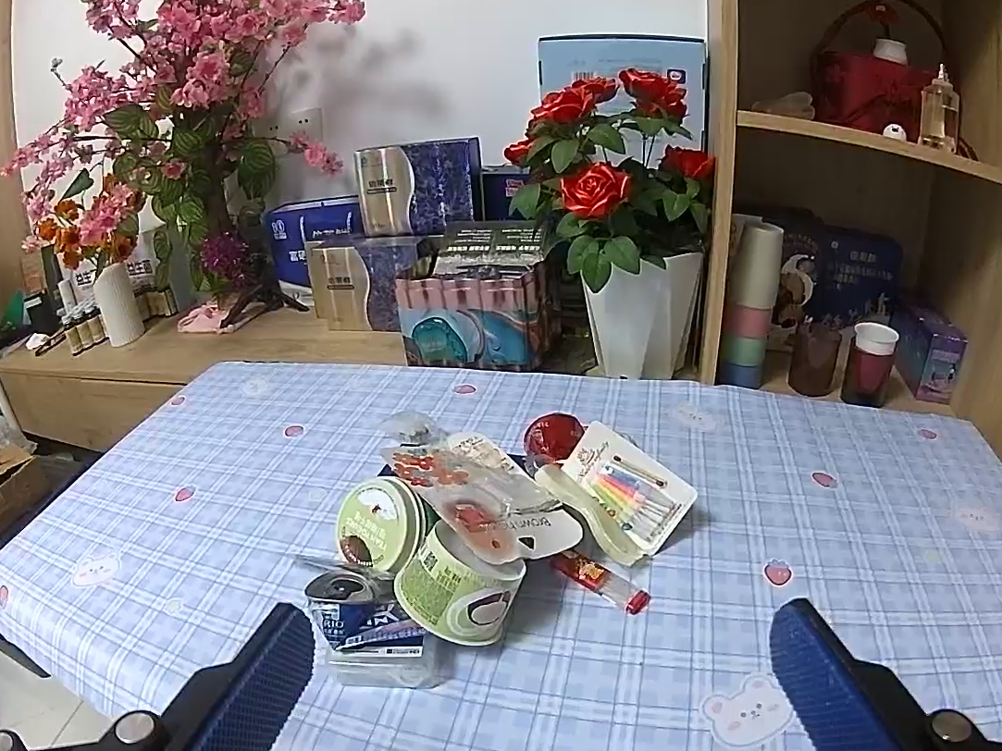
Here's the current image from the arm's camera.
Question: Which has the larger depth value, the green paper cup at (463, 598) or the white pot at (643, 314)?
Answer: the white pot

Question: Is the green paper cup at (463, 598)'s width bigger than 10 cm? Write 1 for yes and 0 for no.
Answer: 0

